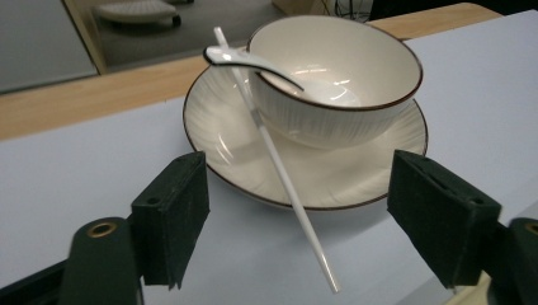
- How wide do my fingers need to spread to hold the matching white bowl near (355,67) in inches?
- Approx. 4.1 inches
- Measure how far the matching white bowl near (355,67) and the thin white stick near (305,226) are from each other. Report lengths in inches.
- Approx. 5.6 inches
